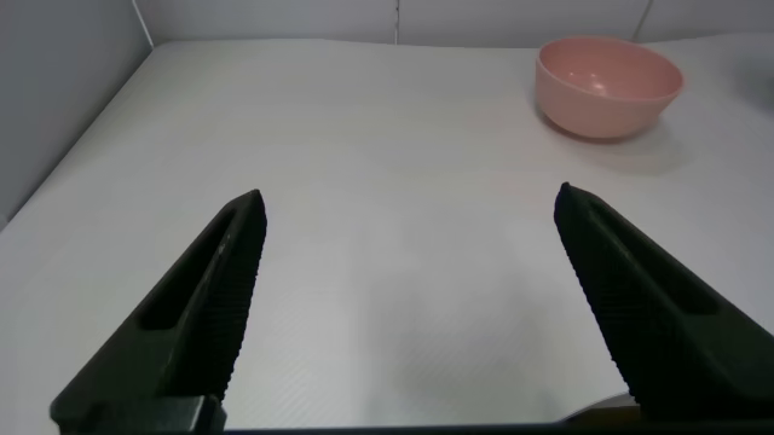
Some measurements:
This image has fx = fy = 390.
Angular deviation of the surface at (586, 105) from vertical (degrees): 19°
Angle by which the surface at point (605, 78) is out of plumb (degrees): 32°
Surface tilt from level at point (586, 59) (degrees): 63°
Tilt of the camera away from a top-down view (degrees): 43°
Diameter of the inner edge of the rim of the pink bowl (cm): 13.4 cm
